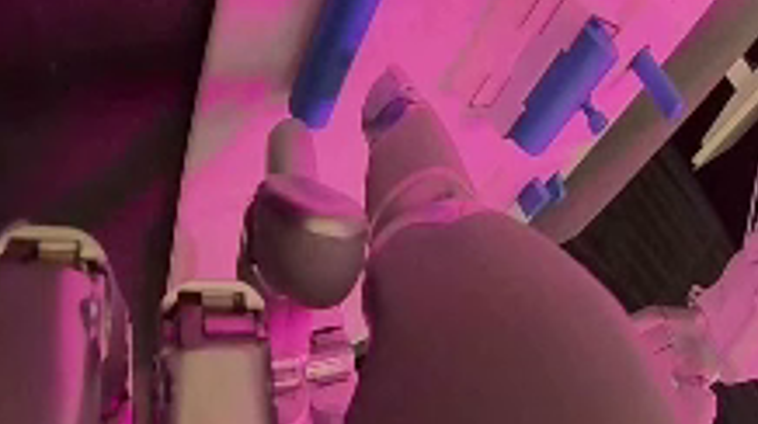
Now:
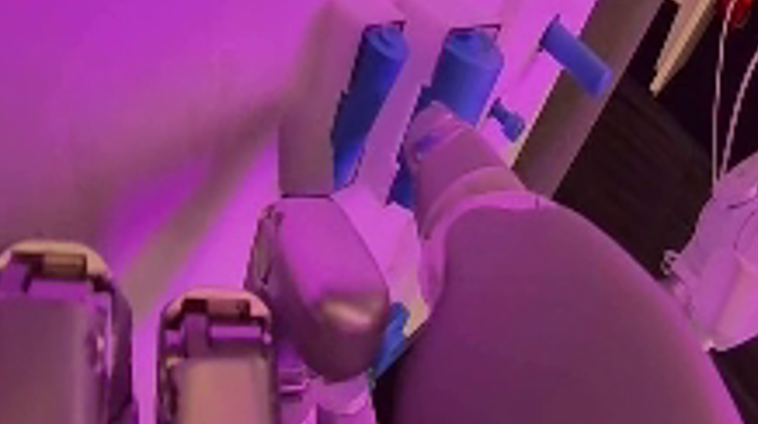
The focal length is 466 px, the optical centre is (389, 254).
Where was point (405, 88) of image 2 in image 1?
[549, 45]
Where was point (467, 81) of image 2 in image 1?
[592, 63]
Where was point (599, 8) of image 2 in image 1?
[678, 53]
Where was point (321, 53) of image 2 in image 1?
out of view
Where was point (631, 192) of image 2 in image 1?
[654, 253]
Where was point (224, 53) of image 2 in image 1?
out of view
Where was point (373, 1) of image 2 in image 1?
out of view
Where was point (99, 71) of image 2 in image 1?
out of view
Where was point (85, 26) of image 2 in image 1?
out of view
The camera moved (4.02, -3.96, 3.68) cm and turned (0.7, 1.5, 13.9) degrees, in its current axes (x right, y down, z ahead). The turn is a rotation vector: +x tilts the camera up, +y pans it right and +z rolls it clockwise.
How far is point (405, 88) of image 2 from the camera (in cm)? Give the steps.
Match in image 1: (549, 45)
Lens distortion: too large to triangulate
Depth by eye ≈ 15.4 cm
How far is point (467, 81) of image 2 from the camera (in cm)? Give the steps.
Match in image 1: (592, 63)
Lens distortion: too large to triangulate
Depth by eye ≈ 15.4 cm
